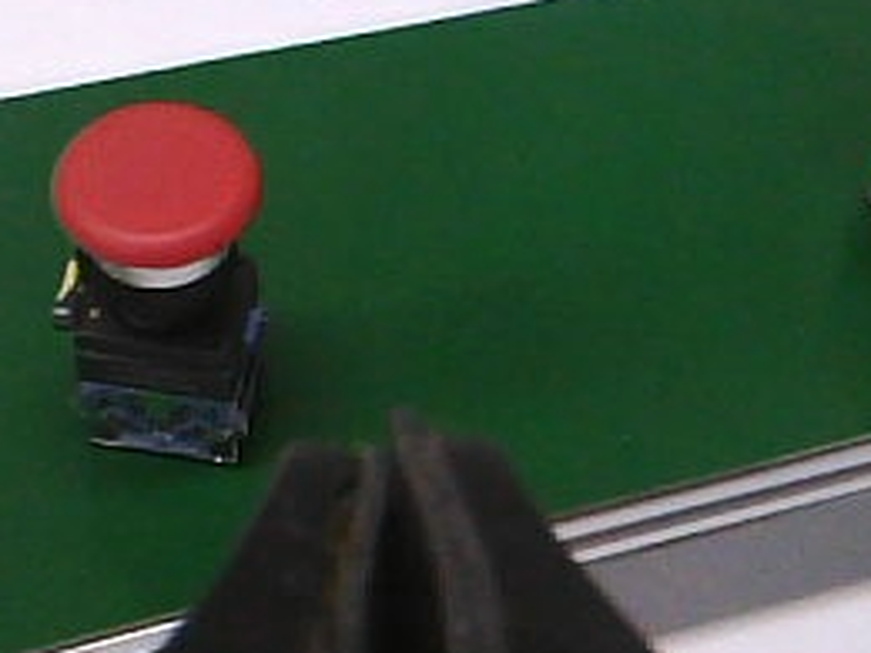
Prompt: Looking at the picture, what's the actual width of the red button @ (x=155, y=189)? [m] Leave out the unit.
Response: 0.037

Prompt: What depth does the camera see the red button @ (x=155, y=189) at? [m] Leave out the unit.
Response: 0.298

